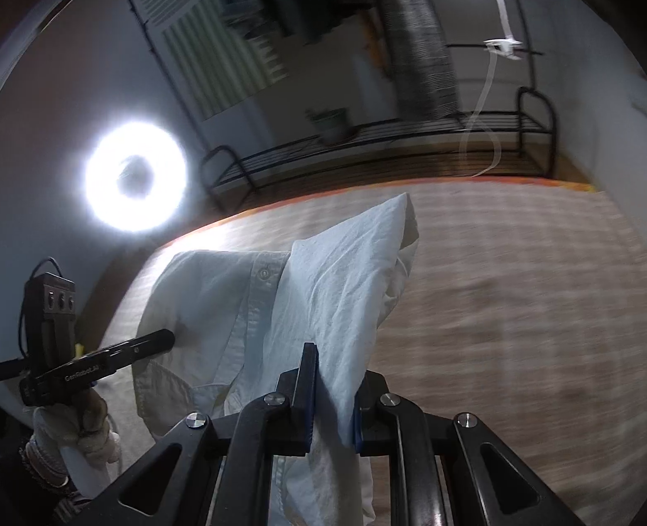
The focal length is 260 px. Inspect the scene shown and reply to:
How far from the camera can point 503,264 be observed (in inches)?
10.16

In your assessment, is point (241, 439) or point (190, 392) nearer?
point (241, 439)

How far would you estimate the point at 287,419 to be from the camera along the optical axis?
6.8 cm

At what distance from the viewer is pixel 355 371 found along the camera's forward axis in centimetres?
8.4

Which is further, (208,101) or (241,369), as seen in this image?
(208,101)

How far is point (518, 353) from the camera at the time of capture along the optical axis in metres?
0.185

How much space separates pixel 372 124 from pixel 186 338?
1077mm

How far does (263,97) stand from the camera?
3.836 feet

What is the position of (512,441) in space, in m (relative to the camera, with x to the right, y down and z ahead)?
(0.166, 0.151, 0.133)

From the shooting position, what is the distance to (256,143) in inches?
54.80

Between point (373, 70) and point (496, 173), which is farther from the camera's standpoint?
point (373, 70)

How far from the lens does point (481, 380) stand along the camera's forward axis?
186mm

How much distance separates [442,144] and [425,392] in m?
1.264

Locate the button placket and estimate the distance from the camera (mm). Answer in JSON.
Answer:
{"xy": [263, 273], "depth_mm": 208}

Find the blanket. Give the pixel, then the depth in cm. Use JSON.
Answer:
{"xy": [511, 306], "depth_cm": 22.0}

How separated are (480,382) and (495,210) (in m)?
0.262

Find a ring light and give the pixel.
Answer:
(136, 175)

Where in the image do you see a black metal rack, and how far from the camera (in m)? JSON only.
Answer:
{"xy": [387, 135], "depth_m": 0.861}

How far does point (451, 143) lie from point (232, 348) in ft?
4.485

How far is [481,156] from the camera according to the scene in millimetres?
958

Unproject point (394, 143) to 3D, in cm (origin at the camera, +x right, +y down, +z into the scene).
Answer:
(35.5, -61.0, 115.3)
